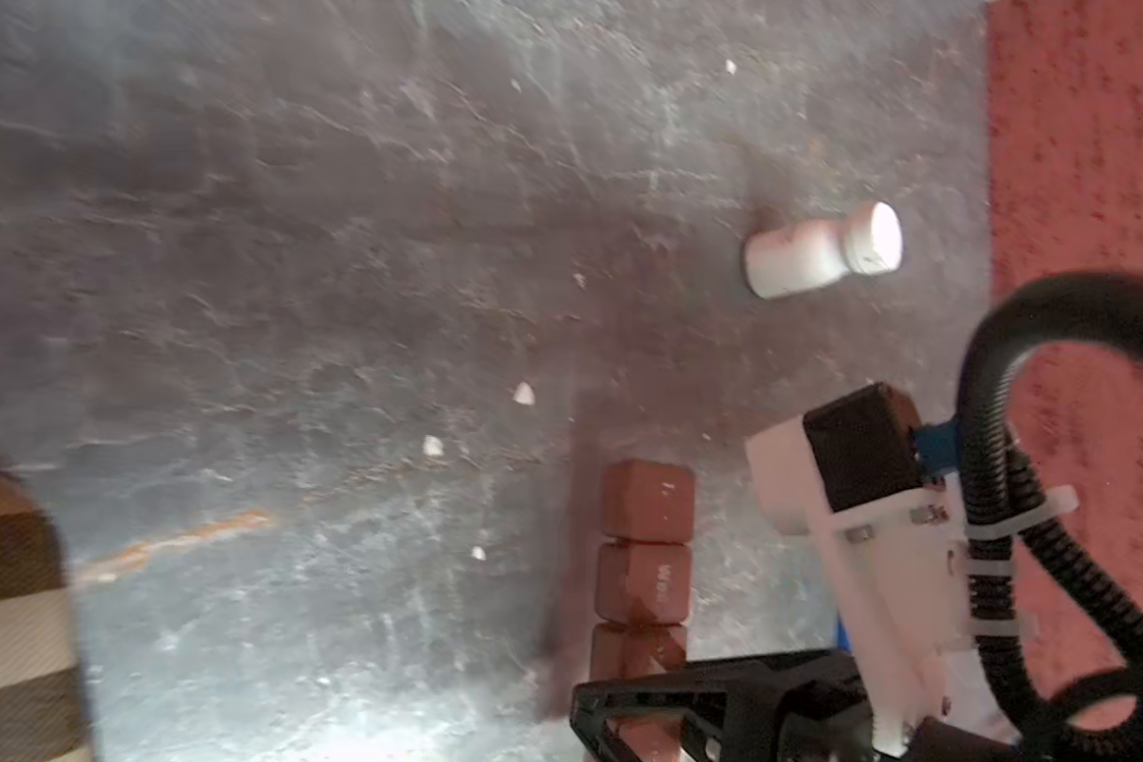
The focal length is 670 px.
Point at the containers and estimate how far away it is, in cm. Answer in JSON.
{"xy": [647, 502], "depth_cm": 25.0}
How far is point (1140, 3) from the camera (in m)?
0.638
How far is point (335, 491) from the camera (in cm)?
22.2
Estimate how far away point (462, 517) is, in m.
0.253
